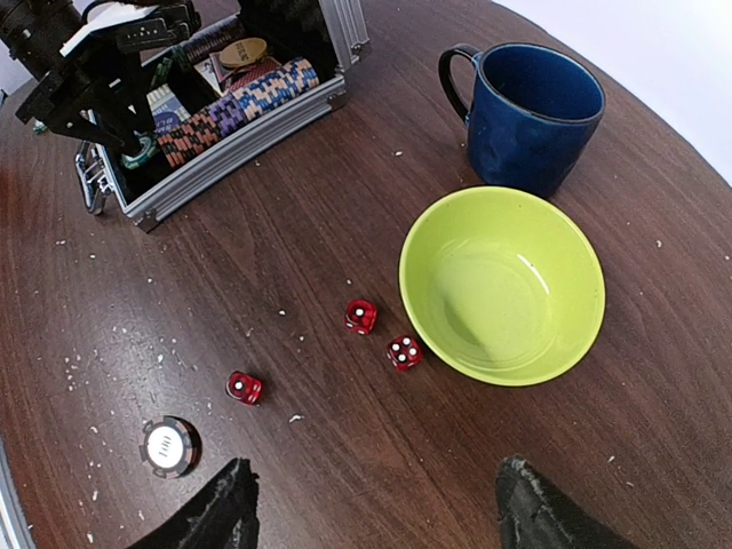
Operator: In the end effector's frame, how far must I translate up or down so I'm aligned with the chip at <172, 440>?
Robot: 8.8 centimeters down.
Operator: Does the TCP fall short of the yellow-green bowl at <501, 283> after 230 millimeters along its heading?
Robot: No.
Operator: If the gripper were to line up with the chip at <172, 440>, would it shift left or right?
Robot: Left.
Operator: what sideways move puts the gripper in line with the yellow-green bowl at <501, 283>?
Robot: 7.7 centimeters to the right.
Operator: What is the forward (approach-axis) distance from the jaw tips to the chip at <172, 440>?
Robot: Roughly 7.9 centimeters.
